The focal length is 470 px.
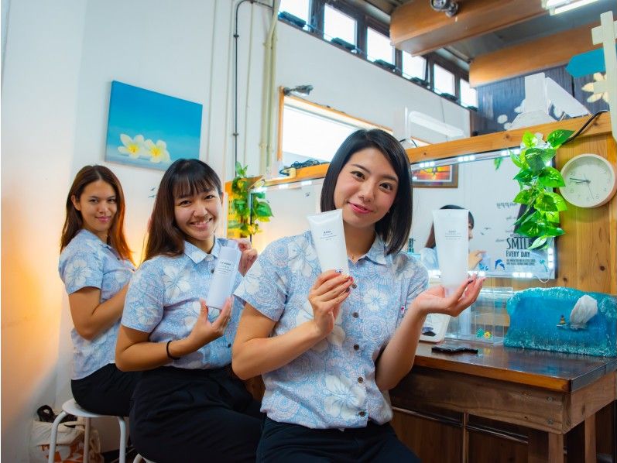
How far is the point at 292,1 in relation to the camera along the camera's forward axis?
11.8ft

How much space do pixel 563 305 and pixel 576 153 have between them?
52cm

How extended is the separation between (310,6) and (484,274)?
2.80 meters

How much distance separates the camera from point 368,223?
113 cm

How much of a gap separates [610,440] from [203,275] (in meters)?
1.49

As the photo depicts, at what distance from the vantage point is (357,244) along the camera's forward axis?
1.18 metres

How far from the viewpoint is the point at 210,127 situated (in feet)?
9.77

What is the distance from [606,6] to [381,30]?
2.09m

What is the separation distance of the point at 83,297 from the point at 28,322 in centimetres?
60

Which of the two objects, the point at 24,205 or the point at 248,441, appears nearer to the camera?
the point at 248,441

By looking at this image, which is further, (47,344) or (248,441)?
(47,344)

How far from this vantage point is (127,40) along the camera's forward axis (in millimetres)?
2632

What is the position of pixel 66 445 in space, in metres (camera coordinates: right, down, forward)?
(-1.05, 0.93, 2.03)

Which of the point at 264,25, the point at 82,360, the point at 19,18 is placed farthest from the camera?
the point at 264,25

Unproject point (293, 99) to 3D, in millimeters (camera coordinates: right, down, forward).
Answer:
(-115, -979, 3459)

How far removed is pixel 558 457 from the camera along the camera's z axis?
1.02m

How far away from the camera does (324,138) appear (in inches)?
148

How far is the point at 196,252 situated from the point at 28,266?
110cm

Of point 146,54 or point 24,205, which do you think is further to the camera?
point 146,54

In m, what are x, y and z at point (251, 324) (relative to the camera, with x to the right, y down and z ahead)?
(-0.13, 0.21, 1.05)

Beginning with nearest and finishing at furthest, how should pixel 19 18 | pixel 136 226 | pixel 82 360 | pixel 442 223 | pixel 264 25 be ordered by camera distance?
pixel 442 223 < pixel 82 360 < pixel 19 18 < pixel 136 226 < pixel 264 25

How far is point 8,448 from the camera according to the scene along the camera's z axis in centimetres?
199

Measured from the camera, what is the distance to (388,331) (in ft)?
3.62
